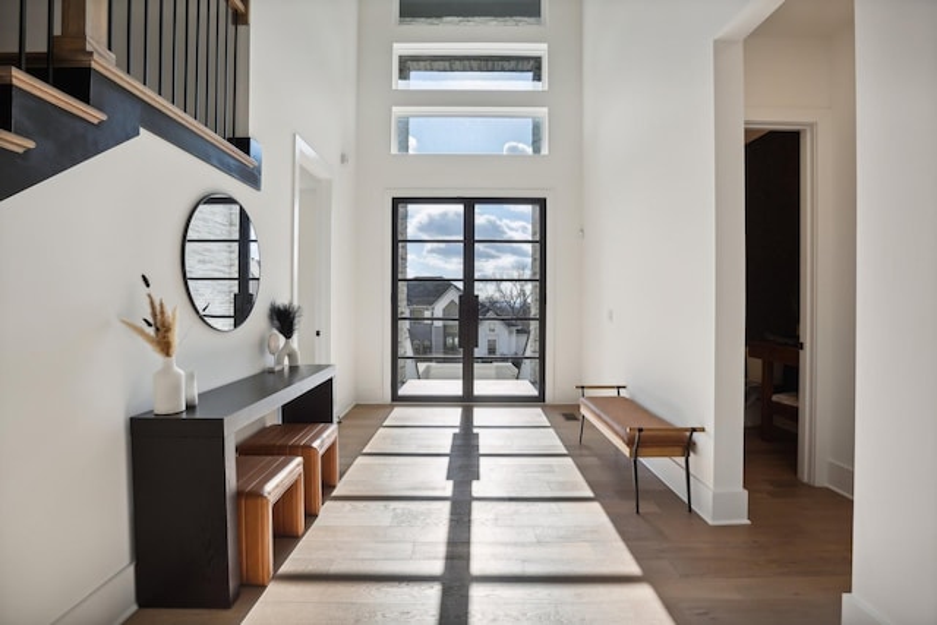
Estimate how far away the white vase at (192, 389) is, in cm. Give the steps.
Opposite edges: (191, 371), (191, 407)
Actual size ≈ 15.8 cm
Size in the image = 407 - 371 = 36 px
Focal length ≈ 490 px
Depth = focal length · actual size / size in the image = 490 · 15.8 / 36 = 215.1 cm
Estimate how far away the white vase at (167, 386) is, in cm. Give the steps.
Opposite edges: (169, 357), (169, 414)
Actual size ≈ 22.9 cm
Size in the image = 414 - 357 = 57 px
Depth = focal length · actual size / size in the image = 490 · 22.9 / 57 = 196.9 cm
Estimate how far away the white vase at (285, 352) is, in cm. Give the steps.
Opposite edges: (290, 338), (290, 367)
Actual size ≈ 19.8 cm
Size in the image = 367 - 338 = 29 px
Depth = focal length · actual size / size in the image = 490 · 19.8 / 29 = 334.6 cm
